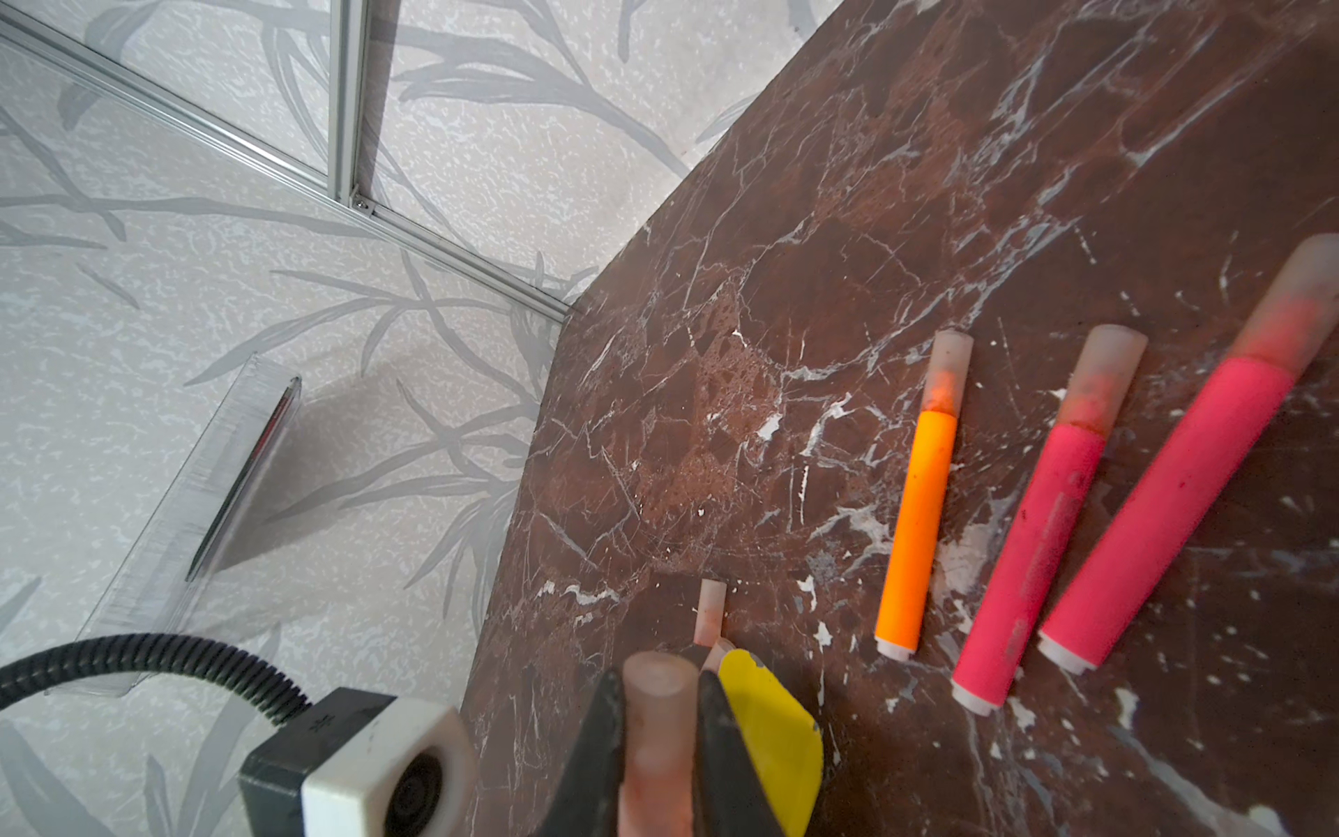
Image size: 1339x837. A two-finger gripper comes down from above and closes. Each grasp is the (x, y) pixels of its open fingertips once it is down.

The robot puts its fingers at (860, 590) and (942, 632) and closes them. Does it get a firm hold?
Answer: No

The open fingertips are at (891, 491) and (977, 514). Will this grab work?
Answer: Yes

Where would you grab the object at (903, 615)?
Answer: [[895, 486], [976, 496]]

